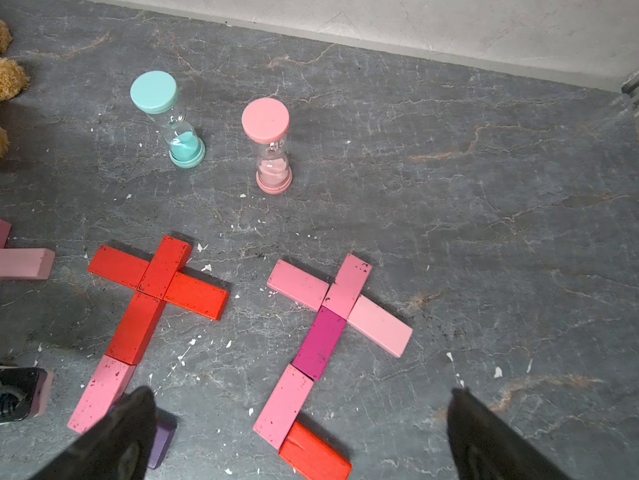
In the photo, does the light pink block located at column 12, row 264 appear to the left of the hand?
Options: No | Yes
Yes
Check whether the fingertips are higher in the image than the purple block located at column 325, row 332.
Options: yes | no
no
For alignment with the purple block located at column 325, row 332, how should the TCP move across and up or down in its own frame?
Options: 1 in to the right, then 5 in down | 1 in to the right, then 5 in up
1 in to the right, then 5 in down
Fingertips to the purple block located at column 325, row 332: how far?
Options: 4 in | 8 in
8 in
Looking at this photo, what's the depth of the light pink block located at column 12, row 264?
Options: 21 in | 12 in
12 in
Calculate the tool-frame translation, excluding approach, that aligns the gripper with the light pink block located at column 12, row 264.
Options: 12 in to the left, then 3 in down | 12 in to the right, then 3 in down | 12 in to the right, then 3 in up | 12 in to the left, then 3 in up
12 in to the left, then 3 in down
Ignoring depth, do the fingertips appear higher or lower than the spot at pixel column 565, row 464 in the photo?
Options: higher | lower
higher
